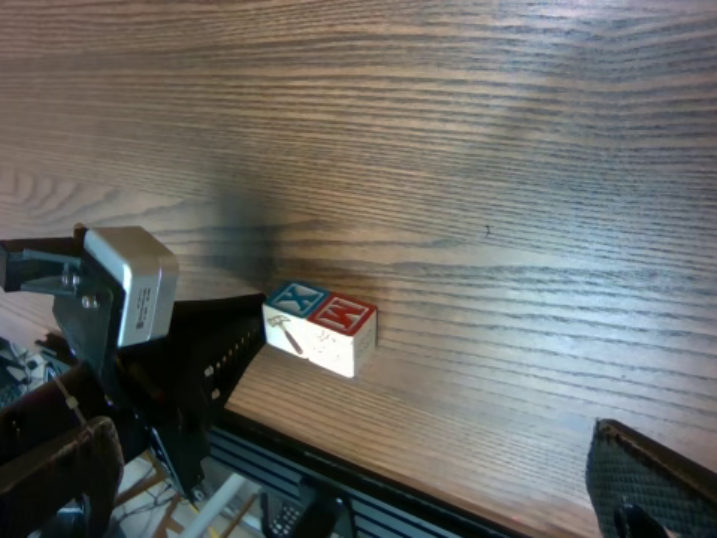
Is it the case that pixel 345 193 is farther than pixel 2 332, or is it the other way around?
pixel 2 332

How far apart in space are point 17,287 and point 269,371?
7.59 inches

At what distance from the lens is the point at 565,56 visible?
0.557 ft

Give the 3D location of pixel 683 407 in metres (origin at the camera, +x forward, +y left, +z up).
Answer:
(0.212, -0.142, -0.060)

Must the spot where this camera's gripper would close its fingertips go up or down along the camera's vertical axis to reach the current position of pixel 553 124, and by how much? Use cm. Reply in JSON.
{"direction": "up", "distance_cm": 8.9}

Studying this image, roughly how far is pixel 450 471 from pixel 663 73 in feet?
0.83

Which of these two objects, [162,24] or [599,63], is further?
[162,24]

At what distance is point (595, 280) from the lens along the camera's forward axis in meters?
0.20

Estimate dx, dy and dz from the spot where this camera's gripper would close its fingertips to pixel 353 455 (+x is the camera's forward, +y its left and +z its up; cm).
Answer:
(26.8, 0.2, -10.5)

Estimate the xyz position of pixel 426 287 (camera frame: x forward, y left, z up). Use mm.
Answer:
(251, -35, -10)

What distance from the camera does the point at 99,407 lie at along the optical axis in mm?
225

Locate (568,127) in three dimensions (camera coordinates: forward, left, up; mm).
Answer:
(181, -78, 53)

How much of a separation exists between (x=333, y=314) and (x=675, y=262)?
0.16 metres

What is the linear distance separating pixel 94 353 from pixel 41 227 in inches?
12.02

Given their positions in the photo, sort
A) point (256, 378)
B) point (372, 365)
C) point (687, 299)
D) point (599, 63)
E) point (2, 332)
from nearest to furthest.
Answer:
point (599, 63)
point (687, 299)
point (372, 365)
point (256, 378)
point (2, 332)

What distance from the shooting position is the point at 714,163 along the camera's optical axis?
0.16 metres

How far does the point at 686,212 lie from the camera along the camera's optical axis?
175 mm

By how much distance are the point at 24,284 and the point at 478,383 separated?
0.22m

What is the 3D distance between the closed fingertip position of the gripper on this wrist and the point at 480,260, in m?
0.15

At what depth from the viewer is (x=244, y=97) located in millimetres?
249

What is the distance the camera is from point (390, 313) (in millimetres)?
273

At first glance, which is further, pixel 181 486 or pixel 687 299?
pixel 181 486

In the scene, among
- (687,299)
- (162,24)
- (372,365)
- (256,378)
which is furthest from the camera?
(256,378)

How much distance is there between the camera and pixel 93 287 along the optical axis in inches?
7.86

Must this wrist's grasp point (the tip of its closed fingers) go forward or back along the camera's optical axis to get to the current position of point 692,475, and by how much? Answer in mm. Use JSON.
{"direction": "back", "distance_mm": 25}

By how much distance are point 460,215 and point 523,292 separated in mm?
46

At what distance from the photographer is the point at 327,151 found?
0.24 m
